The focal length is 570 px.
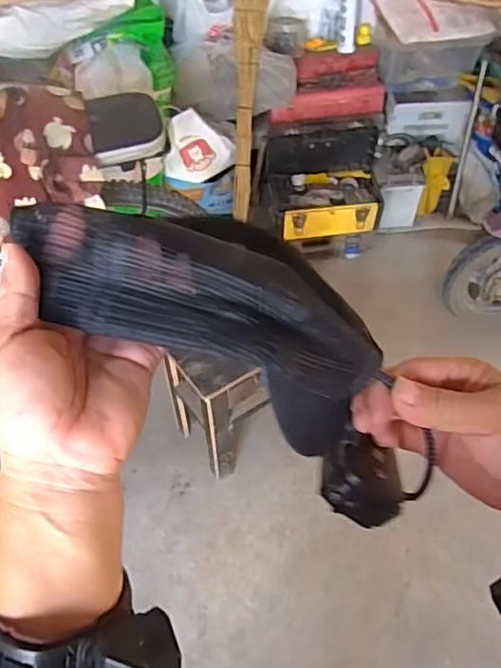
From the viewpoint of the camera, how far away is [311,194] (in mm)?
1842

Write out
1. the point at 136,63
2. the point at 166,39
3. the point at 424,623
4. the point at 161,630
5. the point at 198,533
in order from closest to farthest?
the point at 161,630, the point at 424,623, the point at 198,533, the point at 136,63, the point at 166,39

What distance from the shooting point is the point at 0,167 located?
42.15 inches

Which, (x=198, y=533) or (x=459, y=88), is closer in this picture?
(x=198, y=533)

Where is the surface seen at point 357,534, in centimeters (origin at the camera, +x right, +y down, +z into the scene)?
(26.7, 50.3, 137.1)

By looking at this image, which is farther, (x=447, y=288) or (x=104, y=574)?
(x=447, y=288)

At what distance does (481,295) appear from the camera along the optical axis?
68.02 inches

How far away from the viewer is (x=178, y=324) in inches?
10.84

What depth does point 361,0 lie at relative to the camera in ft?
6.148

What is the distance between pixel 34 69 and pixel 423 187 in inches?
49.41

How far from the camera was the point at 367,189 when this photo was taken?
1.939m

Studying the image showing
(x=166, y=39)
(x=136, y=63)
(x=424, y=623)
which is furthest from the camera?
(x=166, y=39)

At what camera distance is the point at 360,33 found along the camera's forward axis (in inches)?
75.90

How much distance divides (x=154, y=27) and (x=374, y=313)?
1.074 meters

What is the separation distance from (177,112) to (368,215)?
0.677 metres

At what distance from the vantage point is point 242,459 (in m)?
1.492

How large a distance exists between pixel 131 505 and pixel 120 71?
45.42 inches

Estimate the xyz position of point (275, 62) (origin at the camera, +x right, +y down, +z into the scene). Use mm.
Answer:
(76, -805, 1762)

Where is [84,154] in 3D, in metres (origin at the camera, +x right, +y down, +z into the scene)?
(-0.308, -0.331, 1.092)

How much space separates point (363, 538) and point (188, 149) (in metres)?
1.215

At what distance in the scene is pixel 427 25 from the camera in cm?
174.7

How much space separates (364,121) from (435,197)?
396mm

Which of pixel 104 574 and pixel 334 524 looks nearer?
pixel 104 574
